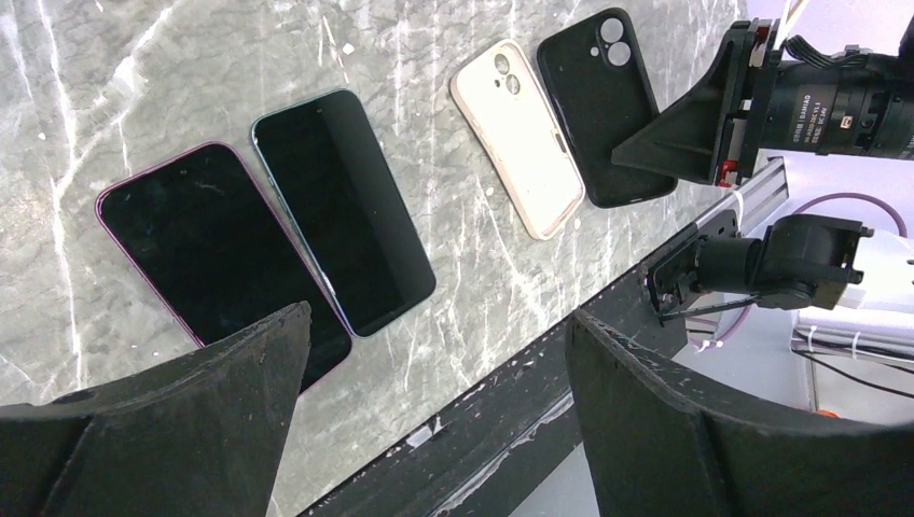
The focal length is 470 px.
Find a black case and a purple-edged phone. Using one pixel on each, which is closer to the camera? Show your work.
Black case: at (600, 94), depth ≈ 37.7 cm
Purple-edged phone: at (189, 220), depth ≈ 23.7 cm
Compare the depths: 23.7 < 37.7
Answer: purple-edged phone
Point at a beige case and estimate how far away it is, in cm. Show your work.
Pixel: (512, 119)
Opposite edges: (478, 57), (566, 219)
Size in the image = sqrt((566 - 478)^2 + (219 - 57)^2) = 184 px
Actual size ≈ 15.6 cm
Depth = focal length * actual size / size in the image = 470 * 15.6 / 184 = 39.8 cm
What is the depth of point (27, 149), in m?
0.206
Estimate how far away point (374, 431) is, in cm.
31.4
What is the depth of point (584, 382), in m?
0.125
